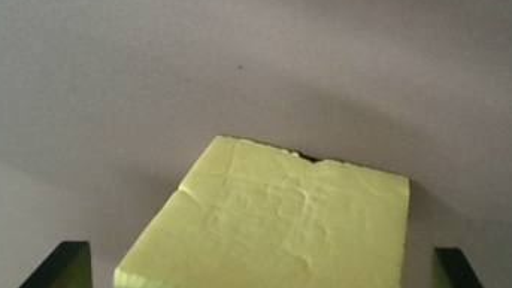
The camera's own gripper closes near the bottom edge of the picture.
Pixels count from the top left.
Input: How far away is the yellow block seen at 258,284 from the hand's fingertips? Reply in plain English.
Output: The gap is 0.044m.
